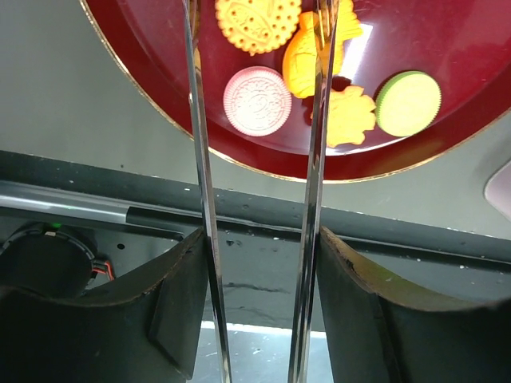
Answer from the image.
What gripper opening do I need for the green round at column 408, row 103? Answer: 46 mm
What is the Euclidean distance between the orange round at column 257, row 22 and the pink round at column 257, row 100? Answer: 46 mm
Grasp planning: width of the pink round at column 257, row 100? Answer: 43 mm
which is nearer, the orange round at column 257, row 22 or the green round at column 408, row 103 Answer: the orange round
